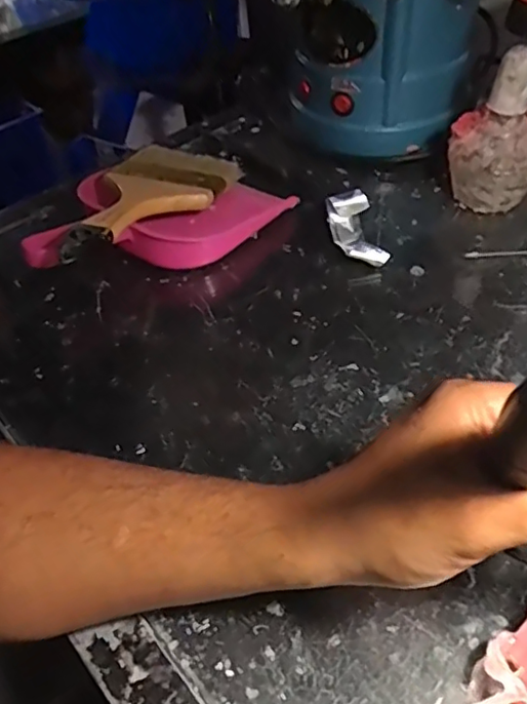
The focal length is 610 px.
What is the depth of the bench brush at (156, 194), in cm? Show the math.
Opposite edges: (59, 247), (242, 175)
Actual size across the view ~ 15.5 cm
Size in pixels = sqrt((242 - 59)**2 + (247 - 175)**2) = 197 px
Depth = focal length * actual size / size in pixels = 610 * 15.5 / 197 = 48.0 cm
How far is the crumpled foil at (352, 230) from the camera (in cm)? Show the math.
Opposite edges: (345, 192), (375, 267)
Actual size across the view ~ 6.3 cm
Size in pixels = sqrt((375 - 345)**2 + (267 - 192)**2) = 81 px
Depth = focal length * actual size / size in pixels = 610 * 6.3 / 81 = 47.4 cm
